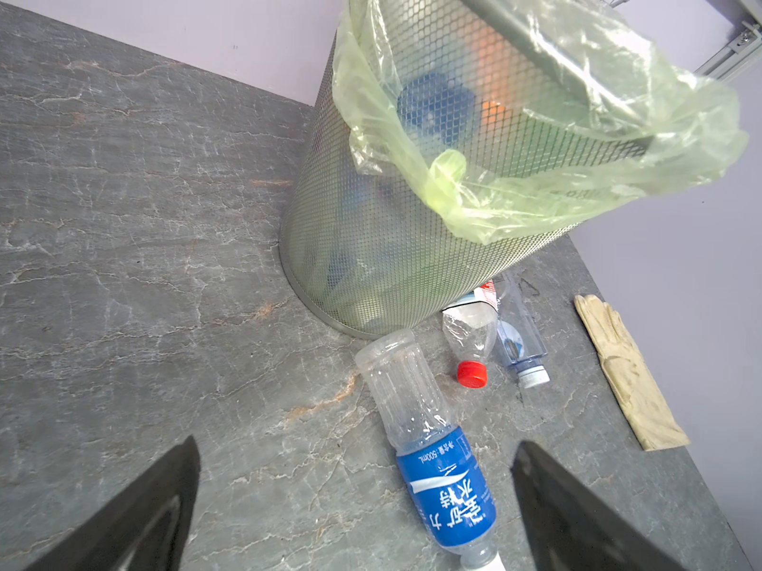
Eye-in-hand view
**Does pushing the gripper 8 centimeters ahead make its fingertips overshoot the blue-label bottle at pixel [429, 445]? Return a boolean.**
False

**Tell me if the fingertips are on the left or right side of the bin at pixel [360, 237] as seen in the image.**
left

**Would moving right or moving left take the gripper toward the blue-label bottle at pixel [429, 445]?**
right

**Which vertical direction in the frame gets the blue-label bottle at pixel [429, 445] over to the bin at pixel [360, 237]?**
up

